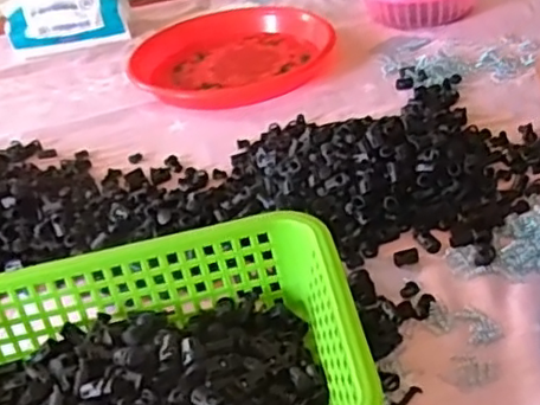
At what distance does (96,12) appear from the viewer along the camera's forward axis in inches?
40.25

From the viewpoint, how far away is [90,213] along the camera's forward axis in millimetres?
643

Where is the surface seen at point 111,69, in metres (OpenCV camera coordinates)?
(-0.204, -0.172, 0.966)

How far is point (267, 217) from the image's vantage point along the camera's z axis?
0.501 m

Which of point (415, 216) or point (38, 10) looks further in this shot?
point (38, 10)

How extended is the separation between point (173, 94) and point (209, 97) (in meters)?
0.046

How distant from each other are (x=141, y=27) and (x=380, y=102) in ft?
1.613

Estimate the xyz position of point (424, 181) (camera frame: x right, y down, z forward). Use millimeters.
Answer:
(136, -18, 603)

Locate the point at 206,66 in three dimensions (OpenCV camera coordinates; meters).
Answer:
(-0.079, -0.173, 0.935)

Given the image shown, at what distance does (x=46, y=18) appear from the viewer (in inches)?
40.06

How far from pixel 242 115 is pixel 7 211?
281 mm

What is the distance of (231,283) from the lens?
1.697 ft

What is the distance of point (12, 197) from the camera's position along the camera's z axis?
65.8 centimetres

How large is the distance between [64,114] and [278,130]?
28.8 cm

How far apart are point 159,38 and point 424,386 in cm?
63.6

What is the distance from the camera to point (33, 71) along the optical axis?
0.993 meters

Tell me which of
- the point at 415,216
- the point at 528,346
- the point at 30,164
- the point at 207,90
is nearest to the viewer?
the point at 528,346

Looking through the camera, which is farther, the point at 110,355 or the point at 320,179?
the point at 320,179

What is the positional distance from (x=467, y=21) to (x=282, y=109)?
32.2cm

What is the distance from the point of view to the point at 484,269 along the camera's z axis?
1.738 ft

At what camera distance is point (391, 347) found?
0.481 meters

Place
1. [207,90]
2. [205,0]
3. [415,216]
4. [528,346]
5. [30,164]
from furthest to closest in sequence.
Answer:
1. [205,0]
2. [207,90]
3. [30,164]
4. [415,216]
5. [528,346]

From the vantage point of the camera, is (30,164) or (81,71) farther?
(81,71)
